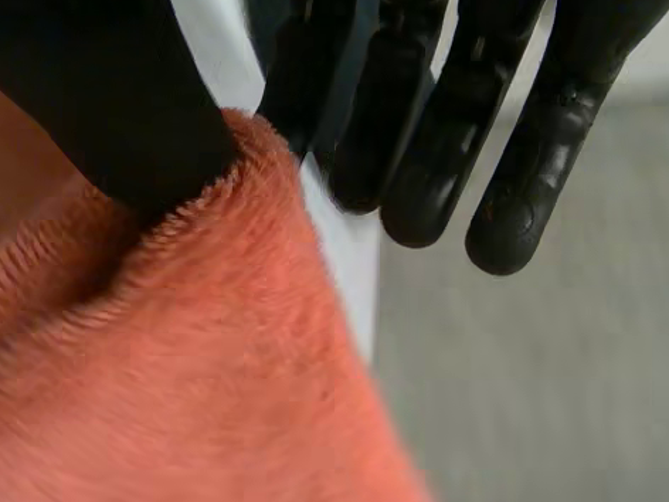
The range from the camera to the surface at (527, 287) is 73 centimeters.
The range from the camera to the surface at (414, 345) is 74 centimeters.
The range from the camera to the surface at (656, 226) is 72 centimeters.
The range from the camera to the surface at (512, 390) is 67 centimeters.
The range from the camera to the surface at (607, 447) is 61 centimeters.
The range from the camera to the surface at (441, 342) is 73 centimeters.
